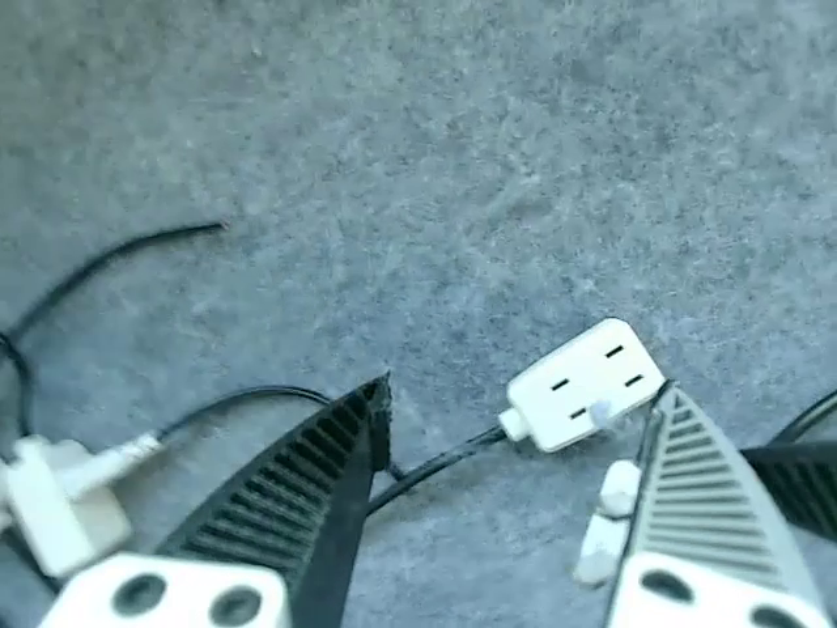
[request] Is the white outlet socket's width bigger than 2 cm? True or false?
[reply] true
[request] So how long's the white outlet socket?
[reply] Looks like 6.1 cm.
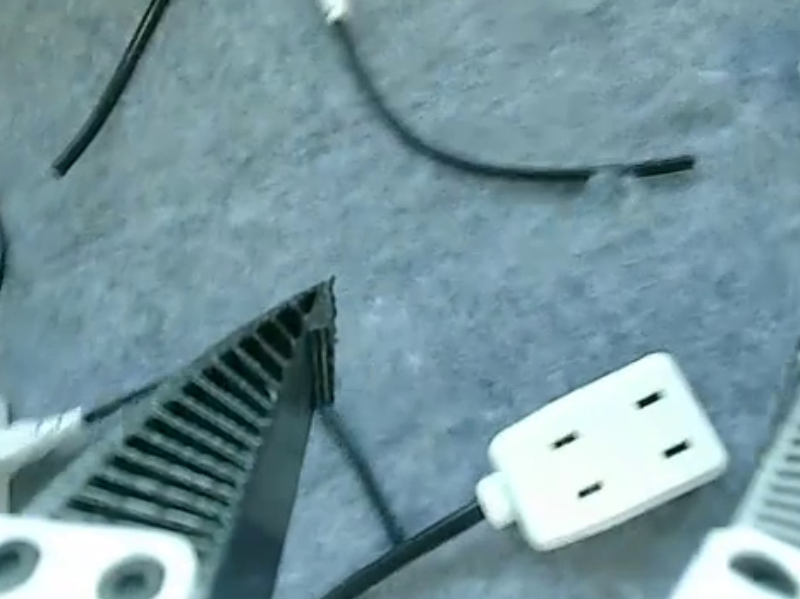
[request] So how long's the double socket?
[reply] Looks like 5.9 cm.
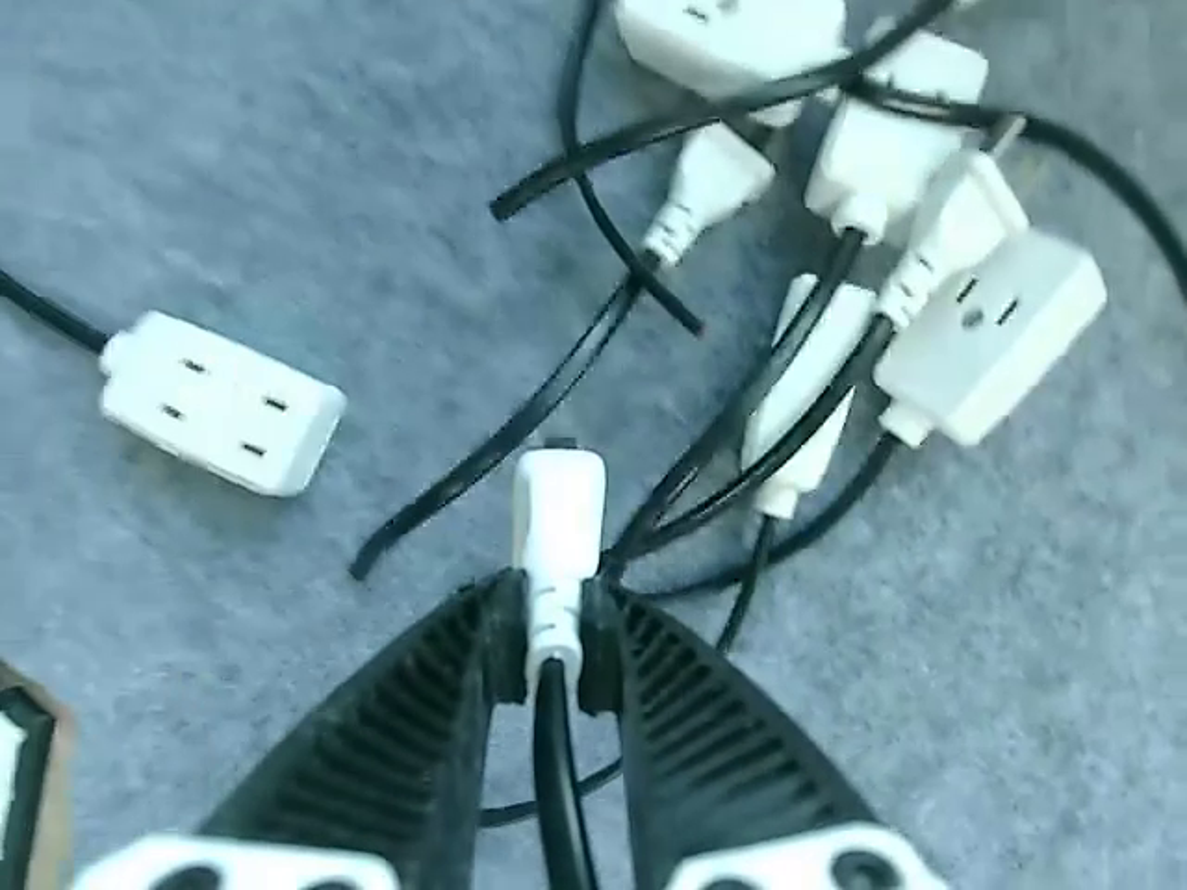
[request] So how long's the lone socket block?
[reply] Looks like 5.8 cm.
